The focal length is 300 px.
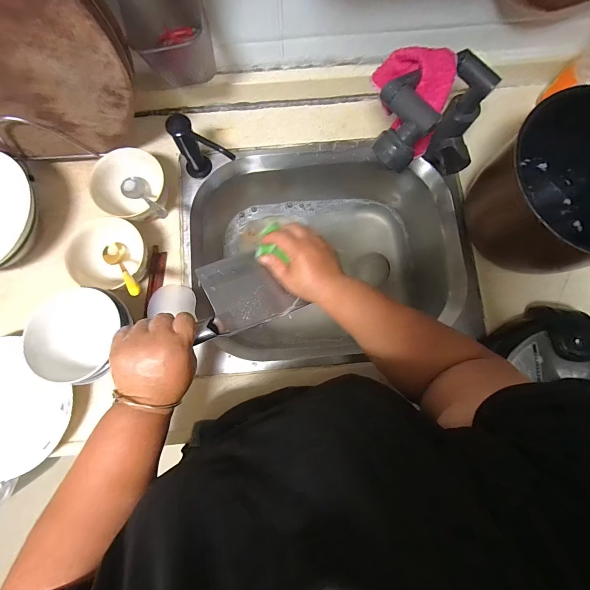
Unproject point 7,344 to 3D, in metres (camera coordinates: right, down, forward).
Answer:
(-0.468, 0.080, 0.492)

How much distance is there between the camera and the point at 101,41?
13.09 inches

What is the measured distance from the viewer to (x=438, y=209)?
0.564 metres

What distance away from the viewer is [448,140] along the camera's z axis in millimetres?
508

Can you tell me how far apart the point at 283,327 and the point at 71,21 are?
53.7 centimetres

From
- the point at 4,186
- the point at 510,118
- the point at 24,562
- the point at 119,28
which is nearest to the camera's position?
the point at 24,562

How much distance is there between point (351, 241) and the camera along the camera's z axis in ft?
2.283

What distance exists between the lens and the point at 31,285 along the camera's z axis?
52.3 centimetres

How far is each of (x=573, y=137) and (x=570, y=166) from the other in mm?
45

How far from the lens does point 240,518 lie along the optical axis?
8.11 inches

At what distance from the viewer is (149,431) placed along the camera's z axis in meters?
0.302

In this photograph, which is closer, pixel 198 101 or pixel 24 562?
pixel 24 562

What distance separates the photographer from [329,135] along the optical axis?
1.844 feet

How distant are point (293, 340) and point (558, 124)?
0.604m

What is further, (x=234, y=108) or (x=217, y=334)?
(x=234, y=108)

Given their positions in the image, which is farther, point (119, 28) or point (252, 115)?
point (252, 115)

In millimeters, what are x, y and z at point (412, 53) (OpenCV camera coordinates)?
(135, -278, 348)

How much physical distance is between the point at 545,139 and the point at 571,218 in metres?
0.146

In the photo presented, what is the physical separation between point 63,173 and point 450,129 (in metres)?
0.681

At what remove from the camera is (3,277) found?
51.7cm

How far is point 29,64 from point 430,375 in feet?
1.912

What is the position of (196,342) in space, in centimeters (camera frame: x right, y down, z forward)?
(-11.8, 5.7, 36.2)

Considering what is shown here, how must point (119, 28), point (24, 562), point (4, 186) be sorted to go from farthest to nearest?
1. point (4, 186)
2. point (119, 28)
3. point (24, 562)
